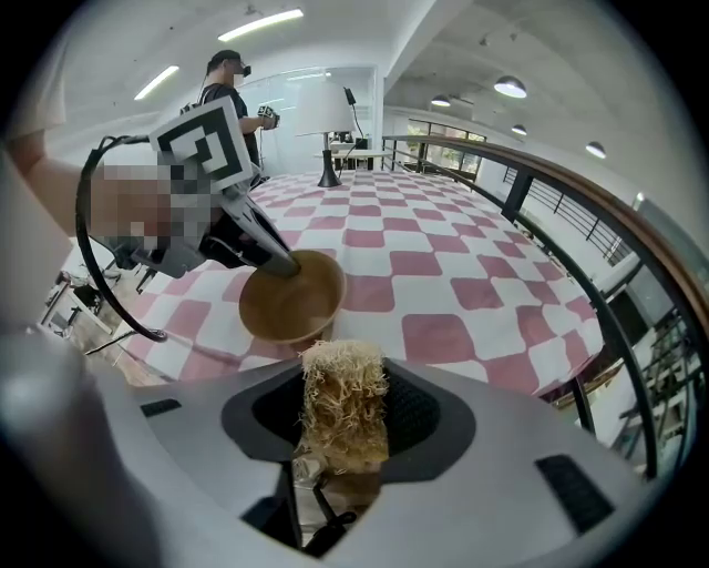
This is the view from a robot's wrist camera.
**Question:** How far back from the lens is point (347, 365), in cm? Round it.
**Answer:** ~8 cm

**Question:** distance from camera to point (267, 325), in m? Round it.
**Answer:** ~0.18 m

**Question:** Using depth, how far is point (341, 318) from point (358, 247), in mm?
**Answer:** ~148 mm

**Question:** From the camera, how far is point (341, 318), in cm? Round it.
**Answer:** ~20 cm

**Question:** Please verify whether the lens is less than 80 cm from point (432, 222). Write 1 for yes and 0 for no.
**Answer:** 1

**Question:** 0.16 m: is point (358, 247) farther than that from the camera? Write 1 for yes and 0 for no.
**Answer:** 1

